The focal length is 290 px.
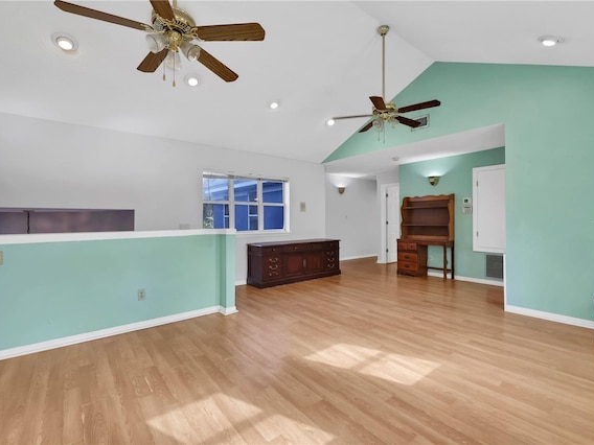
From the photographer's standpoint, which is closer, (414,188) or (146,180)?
(146,180)

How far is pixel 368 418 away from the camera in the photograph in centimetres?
185

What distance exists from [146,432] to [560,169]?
488 centimetres

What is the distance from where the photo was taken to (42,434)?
5.68 feet

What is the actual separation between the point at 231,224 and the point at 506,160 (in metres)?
4.59

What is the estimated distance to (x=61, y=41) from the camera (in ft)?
9.63

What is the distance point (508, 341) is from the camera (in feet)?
9.81

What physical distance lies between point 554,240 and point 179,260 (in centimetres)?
470

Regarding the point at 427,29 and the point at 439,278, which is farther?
the point at 439,278

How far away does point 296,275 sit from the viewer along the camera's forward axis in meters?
5.85

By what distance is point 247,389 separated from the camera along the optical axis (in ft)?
7.17

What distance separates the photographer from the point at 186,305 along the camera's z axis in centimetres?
380

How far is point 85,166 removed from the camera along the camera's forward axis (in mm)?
4106

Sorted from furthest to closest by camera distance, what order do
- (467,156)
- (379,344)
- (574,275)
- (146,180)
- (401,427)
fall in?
1. (467,156)
2. (146,180)
3. (574,275)
4. (379,344)
5. (401,427)

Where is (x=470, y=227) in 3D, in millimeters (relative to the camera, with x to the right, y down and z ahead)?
(3454, 93, 5839)

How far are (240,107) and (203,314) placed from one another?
311cm

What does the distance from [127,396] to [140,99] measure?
11.5ft

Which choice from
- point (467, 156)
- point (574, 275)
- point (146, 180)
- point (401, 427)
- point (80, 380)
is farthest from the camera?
point (467, 156)

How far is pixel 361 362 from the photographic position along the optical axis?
2557 millimetres

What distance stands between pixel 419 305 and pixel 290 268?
2462 millimetres

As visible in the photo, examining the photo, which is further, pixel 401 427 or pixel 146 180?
pixel 146 180

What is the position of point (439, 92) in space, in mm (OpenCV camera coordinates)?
(2302, -2099, 4717)

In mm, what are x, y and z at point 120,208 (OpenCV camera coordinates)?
(-2640, -213, 4392)
